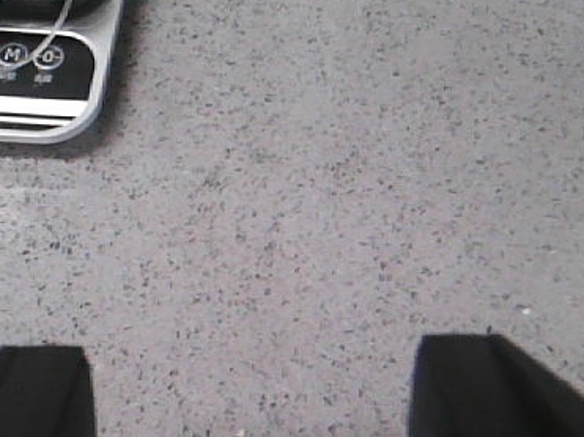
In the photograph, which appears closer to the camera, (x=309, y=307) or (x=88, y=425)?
(x=88, y=425)

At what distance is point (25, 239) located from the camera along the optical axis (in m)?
0.29

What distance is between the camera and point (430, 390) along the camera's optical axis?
104 mm

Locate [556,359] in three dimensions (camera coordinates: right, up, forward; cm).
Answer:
(8.9, -4.7, 27.4)

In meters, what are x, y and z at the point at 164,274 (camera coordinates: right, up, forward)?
(-0.047, -0.021, 0.282)

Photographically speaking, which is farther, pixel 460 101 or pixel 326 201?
pixel 460 101

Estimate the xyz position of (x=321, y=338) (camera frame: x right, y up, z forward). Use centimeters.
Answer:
(1.0, -4.2, 27.4)

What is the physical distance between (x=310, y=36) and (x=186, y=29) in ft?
0.18

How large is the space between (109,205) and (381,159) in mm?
109

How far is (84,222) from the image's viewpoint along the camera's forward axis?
0.29 metres

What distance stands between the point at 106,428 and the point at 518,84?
214 mm

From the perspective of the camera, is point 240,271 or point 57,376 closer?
point 57,376

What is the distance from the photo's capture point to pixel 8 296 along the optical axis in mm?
275

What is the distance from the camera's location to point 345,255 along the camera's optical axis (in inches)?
11.39

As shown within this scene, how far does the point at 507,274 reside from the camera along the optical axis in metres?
0.29

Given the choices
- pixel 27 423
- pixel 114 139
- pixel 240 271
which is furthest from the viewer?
pixel 114 139

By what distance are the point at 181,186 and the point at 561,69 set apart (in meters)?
0.17

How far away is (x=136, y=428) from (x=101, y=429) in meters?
0.01

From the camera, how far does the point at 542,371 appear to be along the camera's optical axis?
0.10 m

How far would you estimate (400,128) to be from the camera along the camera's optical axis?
0.32 m

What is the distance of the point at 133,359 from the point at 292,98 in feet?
0.42

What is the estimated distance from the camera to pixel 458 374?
0.10m

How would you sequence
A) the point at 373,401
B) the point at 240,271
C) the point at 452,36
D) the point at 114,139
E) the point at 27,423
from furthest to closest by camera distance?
1. the point at 452,36
2. the point at 114,139
3. the point at 240,271
4. the point at 373,401
5. the point at 27,423
